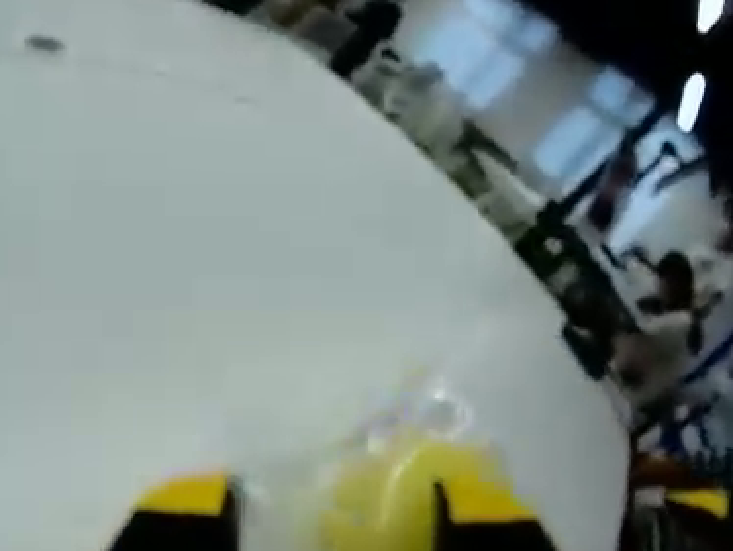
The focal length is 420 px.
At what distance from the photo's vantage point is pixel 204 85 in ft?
1.200

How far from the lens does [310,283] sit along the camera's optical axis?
0.241m

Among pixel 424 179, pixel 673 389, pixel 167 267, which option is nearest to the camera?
pixel 167 267

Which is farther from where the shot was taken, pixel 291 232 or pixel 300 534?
pixel 291 232

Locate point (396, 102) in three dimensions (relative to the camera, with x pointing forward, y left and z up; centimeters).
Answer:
(301.3, -25.1, 134.7)

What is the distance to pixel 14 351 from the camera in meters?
0.099

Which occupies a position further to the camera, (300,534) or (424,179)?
(424,179)

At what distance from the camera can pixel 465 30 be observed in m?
4.154

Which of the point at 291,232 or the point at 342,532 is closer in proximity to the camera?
the point at 342,532

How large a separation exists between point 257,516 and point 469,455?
3.30 inches

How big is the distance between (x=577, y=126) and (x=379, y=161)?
405.7 centimetres

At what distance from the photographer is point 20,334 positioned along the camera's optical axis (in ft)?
0.343

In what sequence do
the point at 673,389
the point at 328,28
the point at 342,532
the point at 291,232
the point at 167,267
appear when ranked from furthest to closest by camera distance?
the point at 328,28 > the point at 673,389 > the point at 291,232 > the point at 167,267 > the point at 342,532

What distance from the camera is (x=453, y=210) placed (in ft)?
1.990

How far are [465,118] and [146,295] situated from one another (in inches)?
182.12

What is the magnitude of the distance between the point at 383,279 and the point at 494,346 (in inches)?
5.08

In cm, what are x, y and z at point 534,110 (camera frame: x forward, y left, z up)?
(388.5, -180.6, 175.6)

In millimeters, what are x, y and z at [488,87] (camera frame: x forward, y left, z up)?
(4104, -1387, 2093)

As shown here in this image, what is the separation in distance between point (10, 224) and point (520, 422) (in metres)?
0.342

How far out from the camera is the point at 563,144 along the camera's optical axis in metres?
3.756

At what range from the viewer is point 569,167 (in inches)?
147.71

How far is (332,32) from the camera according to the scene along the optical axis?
2551 mm

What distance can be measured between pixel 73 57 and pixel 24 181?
0.632 feet
